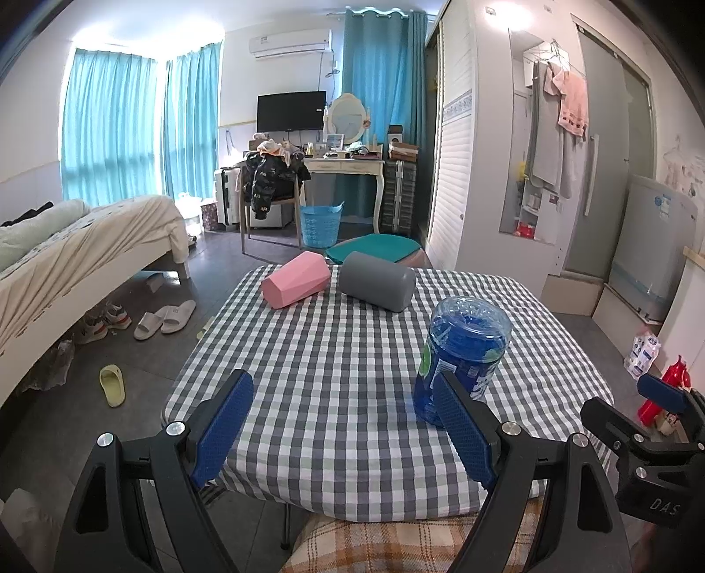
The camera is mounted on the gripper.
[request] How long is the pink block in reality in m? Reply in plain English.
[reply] It comes to about 0.109 m.
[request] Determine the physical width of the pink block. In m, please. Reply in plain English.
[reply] 0.058 m or so.
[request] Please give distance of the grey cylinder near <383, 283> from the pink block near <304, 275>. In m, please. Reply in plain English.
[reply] My estimate is 0.117 m.
